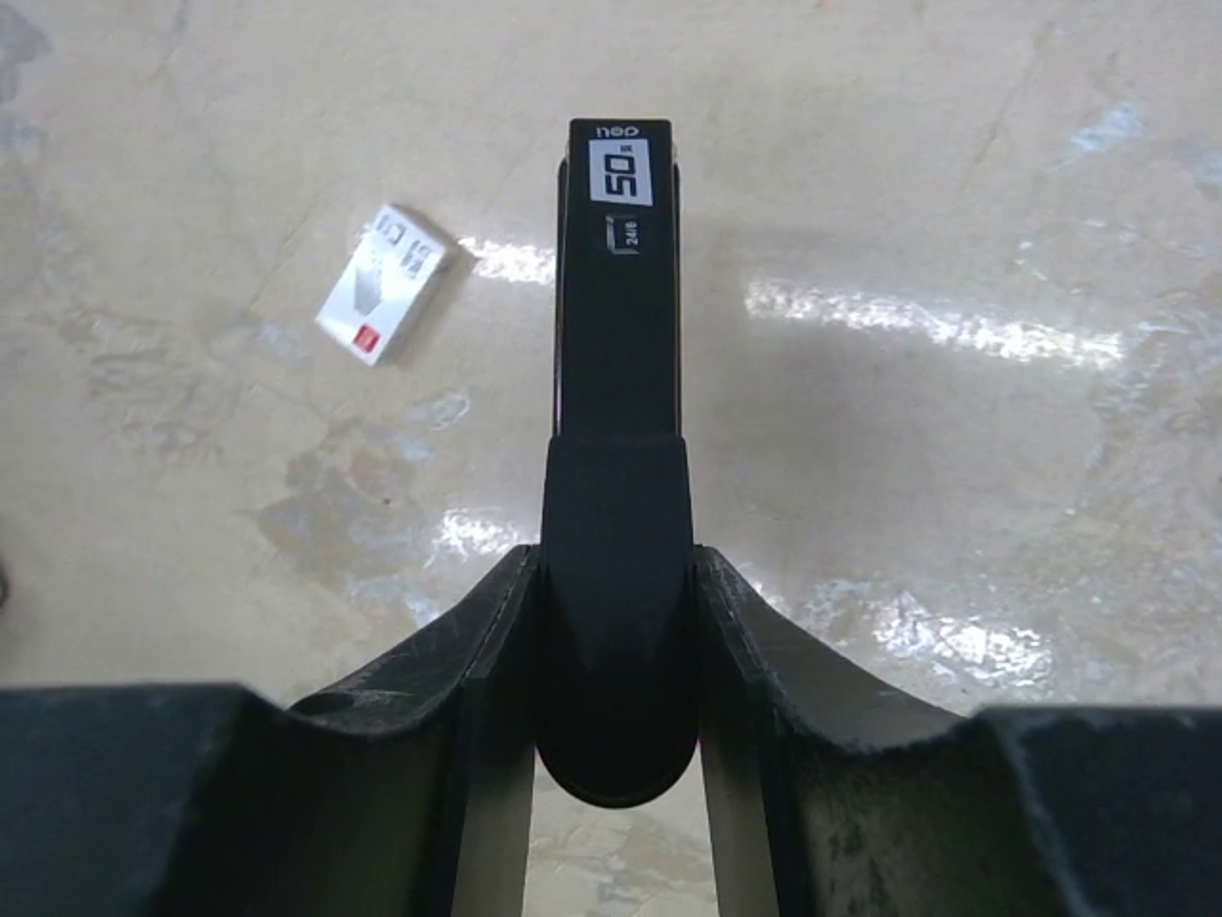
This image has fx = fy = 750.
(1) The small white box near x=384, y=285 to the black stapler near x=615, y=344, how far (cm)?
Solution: I get 16.3 cm.
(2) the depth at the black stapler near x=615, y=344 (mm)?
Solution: The camera is 148 mm from the black stapler near x=615, y=344.
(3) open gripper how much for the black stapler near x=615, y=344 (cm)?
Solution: 2.5 cm, roughly.
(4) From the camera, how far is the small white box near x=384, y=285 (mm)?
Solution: It's about 278 mm away.
